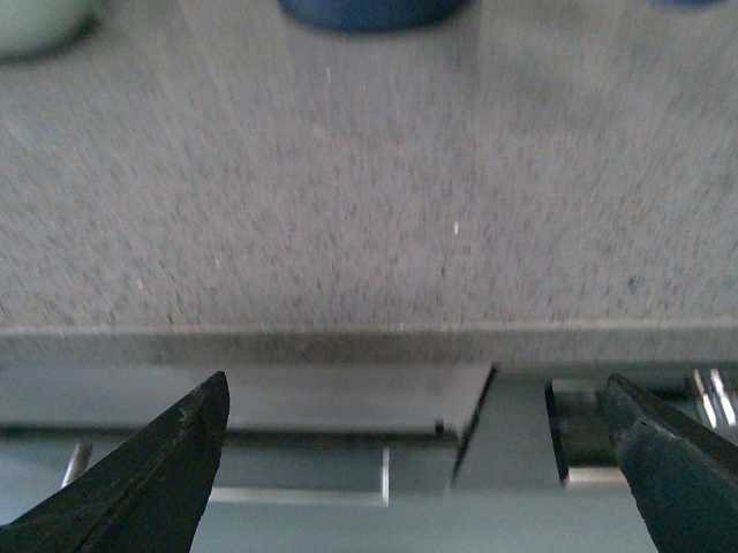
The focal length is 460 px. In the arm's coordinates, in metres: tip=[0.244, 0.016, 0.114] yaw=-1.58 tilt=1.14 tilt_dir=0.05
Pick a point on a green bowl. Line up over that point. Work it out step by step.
Green bowl: pixel (35, 23)
Spot straight below the gripper: (415, 468)
Gap right in the image ≈ -0.233 m
Gap up in the image ≈ 0.268 m
Image right, in the arm's axes = (cos(yaw), sin(yaw)) = (cos(-1.58), sin(-1.58)) = (-0.009, -1.000)
Image up, in the arm's axes = (-sin(yaw), cos(yaw)) = (1.000, -0.009)
Move = gap right · image right + gap up · image up = -0.233 · (-0.009, -1.000) + 0.268 · (1.000, -0.009) = (0.270, 0.231) m
New position = tip + move = (0.244, 0.016) + (0.270, 0.231) = (0.514, 0.247) m
Length of the move = √(0.270² + 0.231²) = 0.355 m
Already lined up (within 0.02 m)? 0.355 ≥ 0.02, so no
